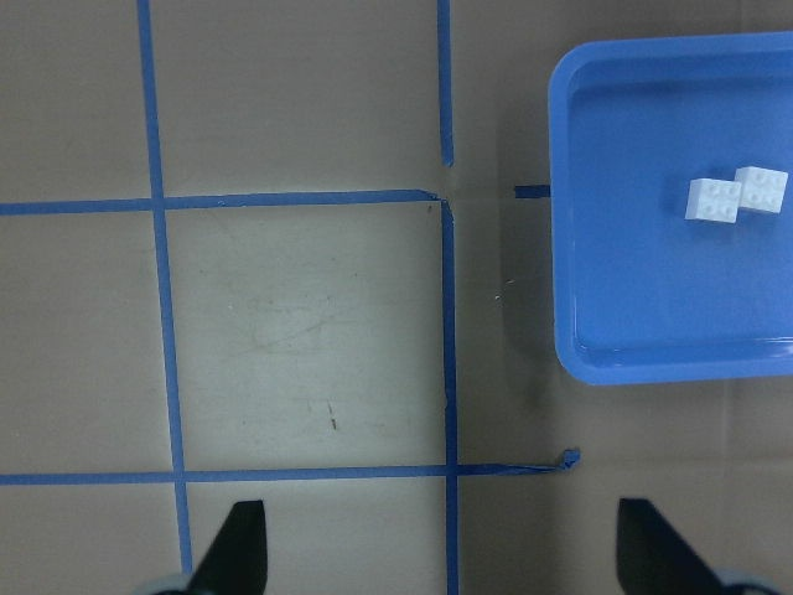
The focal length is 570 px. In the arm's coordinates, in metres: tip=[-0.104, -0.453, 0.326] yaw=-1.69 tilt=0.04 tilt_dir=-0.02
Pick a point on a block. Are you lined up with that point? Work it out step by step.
Block: pixel (714, 198)
Going straight down, the gripper lands at: (419, 336)
Offset right in the picture ≈ 0.236 m
Offset up in the picture ≈ 0.109 m
Picture right, in the arm's axes = (cos(yaw), sin(yaw)) = (cos(-1.69), sin(-1.69)) = (-0.119, -0.993)
Picture up, in the arm's axes = (-sin(yaw), cos(yaw)) = (0.993, -0.119)
Move = offset right × picture right + offset up × picture up = 0.236 × (-0.119, -0.993) + 0.109 × (0.993, -0.119) = (0.080, -0.247) m
New position = tip + move = (-0.104, -0.453) + (0.080, -0.247) = (-0.024, -0.700) m
Distance to move = √(0.080² + (-0.247)²) = 0.260 m
Lined up (within 0.02 m)? 0.260 ≥ 0.02, so no
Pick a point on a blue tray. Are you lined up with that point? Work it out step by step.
Blue tray: pixel (664, 298)
Going straight down, the gripper lands at: (419, 336)
Offset right in the picture ≈ 0.208 m
Offset up in the picture ≈ 0.029 m
Picture right, in the arm's axes = (cos(yaw), sin(yaw)) = (cos(-1.69), sin(-1.69)) = (-0.119, -0.993)
Picture up, in the arm's axes = (-sin(yaw), cos(yaw)) = (0.993, -0.119)
Move = offset right × picture right + offset up × picture up = 0.208 × (-0.119, -0.993) + 0.029 × (0.993, -0.119) = (0.004, -0.210) m
New position = tip + move = (-0.104, -0.453) + (0.004, -0.210) = (-0.100, -0.663) m
Distance to move = √(0.004² + (-0.210)²) = 0.210 m
Lined up (within 0.02 m)? 0.210 ≥ 0.02, so no
